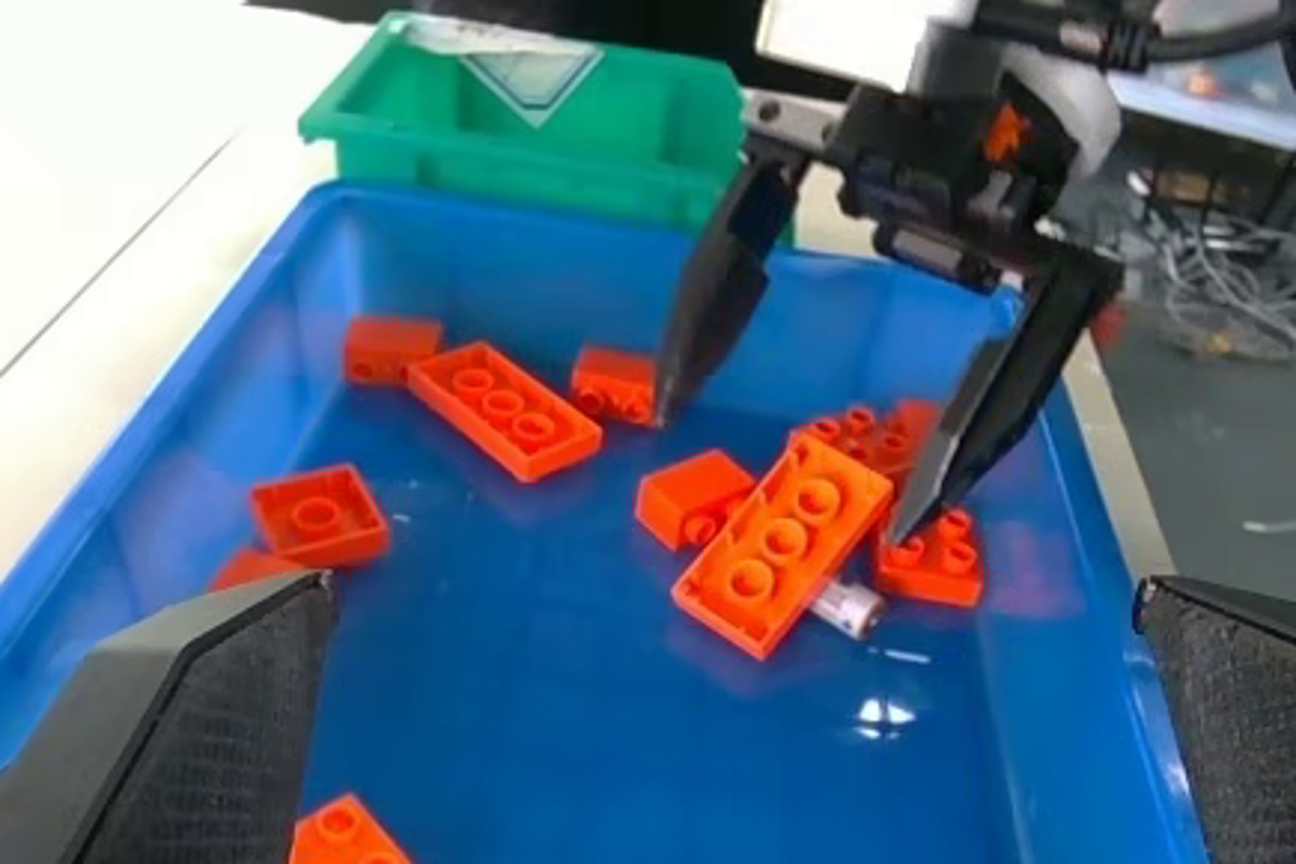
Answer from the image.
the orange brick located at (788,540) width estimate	0.032 metres
